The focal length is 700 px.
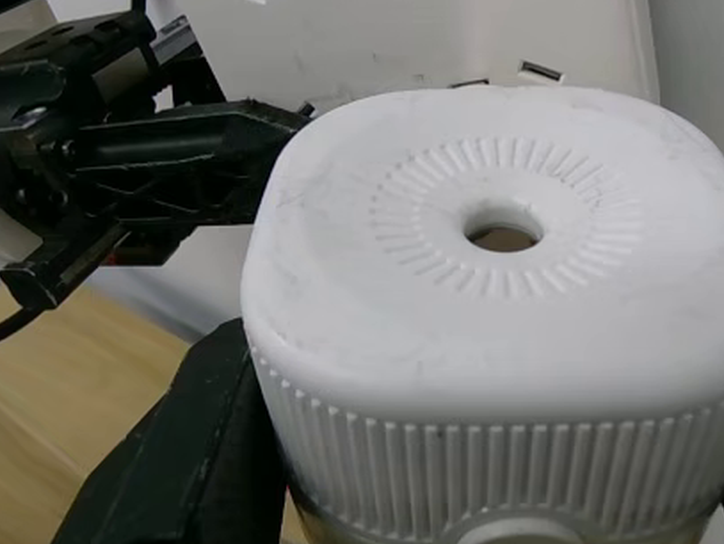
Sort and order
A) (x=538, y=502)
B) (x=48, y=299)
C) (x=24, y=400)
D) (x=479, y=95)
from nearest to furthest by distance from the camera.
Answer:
(x=538, y=502) < (x=479, y=95) < (x=48, y=299) < (x=24, y=400)

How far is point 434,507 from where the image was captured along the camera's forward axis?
0.067 meters

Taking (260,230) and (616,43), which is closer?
(260,230)

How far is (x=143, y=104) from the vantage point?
174 millimetres

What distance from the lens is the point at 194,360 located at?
0.083 m

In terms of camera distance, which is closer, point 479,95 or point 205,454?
point 205,454

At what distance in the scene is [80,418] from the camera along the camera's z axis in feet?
1.492

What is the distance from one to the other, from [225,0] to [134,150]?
4.1 cm

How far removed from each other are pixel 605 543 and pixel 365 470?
1.04 inches

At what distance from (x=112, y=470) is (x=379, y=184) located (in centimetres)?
4.1

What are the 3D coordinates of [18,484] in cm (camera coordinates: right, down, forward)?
(-19.9, 12.3, 42.7)

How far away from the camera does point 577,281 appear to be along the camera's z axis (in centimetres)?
6.7

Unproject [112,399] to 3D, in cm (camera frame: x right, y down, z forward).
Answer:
(-15.7, 8.0, 46.0)

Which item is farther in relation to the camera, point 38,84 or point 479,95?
point 38,84

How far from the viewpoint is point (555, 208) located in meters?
0.078

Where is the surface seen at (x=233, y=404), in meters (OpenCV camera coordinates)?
(-0.013, 0.014, 0.074)

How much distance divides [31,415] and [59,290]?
13.96 inches

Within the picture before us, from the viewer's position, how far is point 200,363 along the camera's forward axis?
82 millimetres

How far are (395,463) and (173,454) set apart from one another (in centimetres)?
2.1

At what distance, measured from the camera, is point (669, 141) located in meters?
0.084

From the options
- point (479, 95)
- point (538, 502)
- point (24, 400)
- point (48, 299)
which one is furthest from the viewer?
point (24, 400)

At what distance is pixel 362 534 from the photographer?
74mm

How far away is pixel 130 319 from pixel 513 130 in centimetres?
47.0
